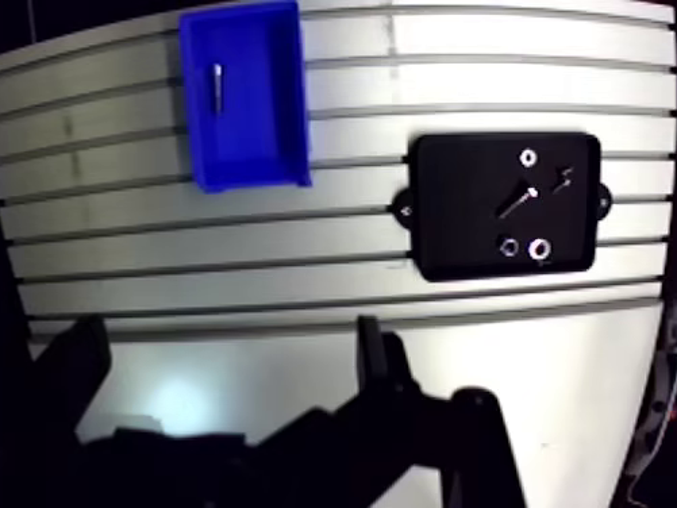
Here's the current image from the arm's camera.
> Depth estimate for the surface at [577, 437], please. (Unit: cm) Roughly is fine.
roughly 61 cm
> Would you say the surface at [630, 130] sits under 30 cm away from the camera?
no
> How far is it from the surface at [631, 264] over to the surface at [216, 401]? (Unit: cm) Roughly is fine.
roughly 52 cm
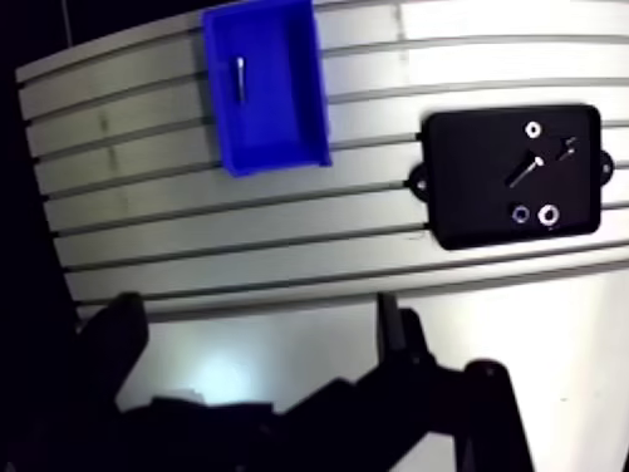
> Depth estimate for the surface at [185, 337], please. (Unit: cm) Roughly is fine.
roughly 59 cm
> Would you say the surface at [73, 203] sits under 130 cm away from the camera?
yes
> How far is it from the surface at [566, 162] over to the surface at [80, 65]? (Unit: cm) Roughly is fine.
roughly 58 cm
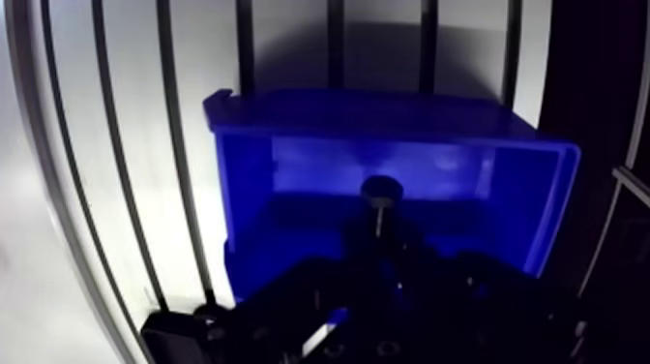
> Depth estimate for the surface at [166, 237], please. (Unit: cm) Roughly is fine.
roughly 26 cm
> Would you say the surface at [137, 260] sits under 56 cm away from the camera?
yes
> How far is it from the surface at [251, 58] over to the surface at [373, 42]? (Unit: cm) Roughly is fine.
roughly 7 cm
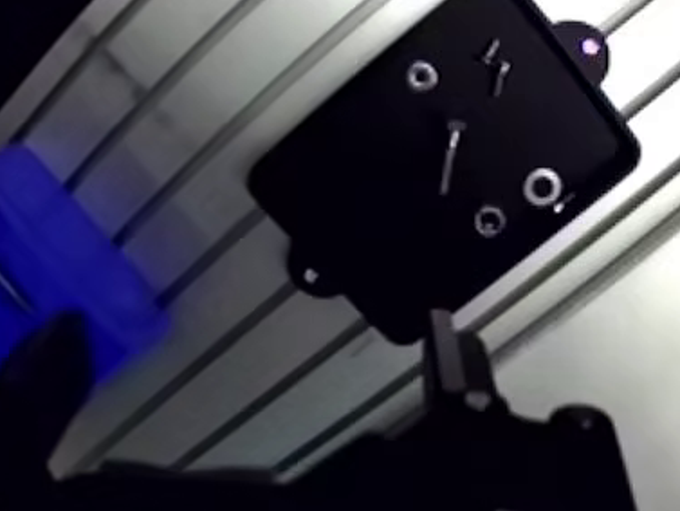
> Depth estimate for the surface at [659, 195], please. (Unit: cm) Roughly is fine.
roughly 41 cm
> Would you say the surface at [451, 360] sits under 30 cm away from the camera?
yes
> How far is it from the surface at [657, 483] over to the surface at [294, 55]? (Unit: cm) Roughly is fine.
roughly 41 cm
